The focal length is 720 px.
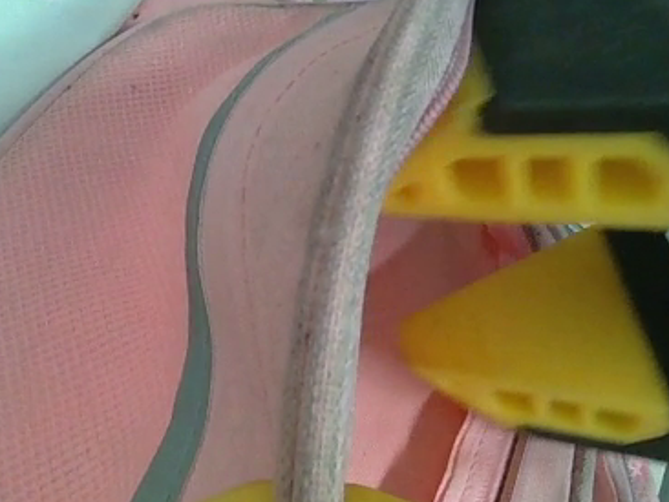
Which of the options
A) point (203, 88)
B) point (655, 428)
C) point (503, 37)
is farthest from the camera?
point (203, 88)

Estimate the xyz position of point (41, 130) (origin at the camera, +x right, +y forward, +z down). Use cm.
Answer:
(-8.9, 21.5, -3.7)

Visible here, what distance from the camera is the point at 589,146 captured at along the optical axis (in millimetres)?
112

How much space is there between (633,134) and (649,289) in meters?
0.080

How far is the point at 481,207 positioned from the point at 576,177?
0.73 inches

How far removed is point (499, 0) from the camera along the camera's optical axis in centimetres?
12.9

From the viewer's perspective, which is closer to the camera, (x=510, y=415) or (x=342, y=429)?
(x=342, y=429)

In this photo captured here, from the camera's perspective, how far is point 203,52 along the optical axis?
251 mm

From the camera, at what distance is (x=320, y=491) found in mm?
75

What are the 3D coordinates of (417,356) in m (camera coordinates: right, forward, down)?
(0.021, 0.184, 0.027)

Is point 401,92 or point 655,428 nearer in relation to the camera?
point 401,92

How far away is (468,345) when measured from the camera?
18.1 centimetres

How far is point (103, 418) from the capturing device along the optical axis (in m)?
0.183

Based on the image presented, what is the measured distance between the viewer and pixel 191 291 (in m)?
0.205

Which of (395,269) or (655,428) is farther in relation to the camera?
(395,269)

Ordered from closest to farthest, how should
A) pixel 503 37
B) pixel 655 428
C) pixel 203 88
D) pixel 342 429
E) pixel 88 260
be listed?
pixel 342 429 < pixel 503 37 < pixel 655 428 < pixel 88 260 < pixel 203 88

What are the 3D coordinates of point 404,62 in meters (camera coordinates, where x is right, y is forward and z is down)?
(0.009, 0.098, -0.026)

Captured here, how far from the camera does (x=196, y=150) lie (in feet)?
0.746

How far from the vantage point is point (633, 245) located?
0.610ft

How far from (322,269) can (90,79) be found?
0.568 ft

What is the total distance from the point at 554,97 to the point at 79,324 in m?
0.139

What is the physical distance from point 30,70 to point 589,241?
17.8 centimetres

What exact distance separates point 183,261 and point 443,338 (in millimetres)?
79
